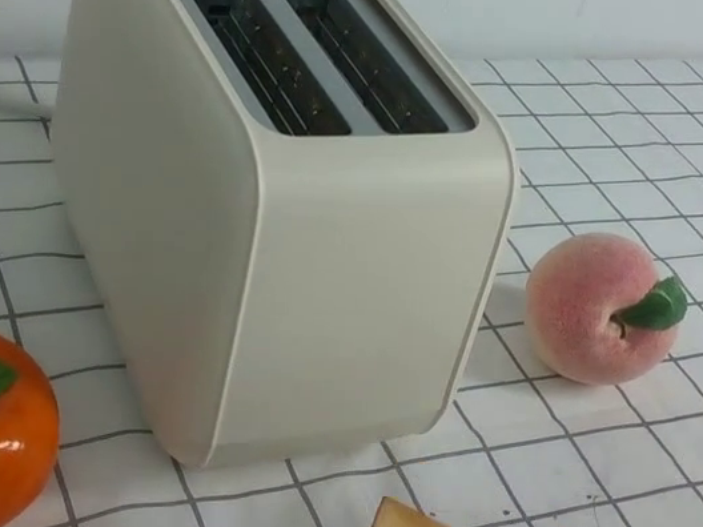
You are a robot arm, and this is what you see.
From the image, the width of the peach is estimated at 76 millimeters.
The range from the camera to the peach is 571 millimeters.
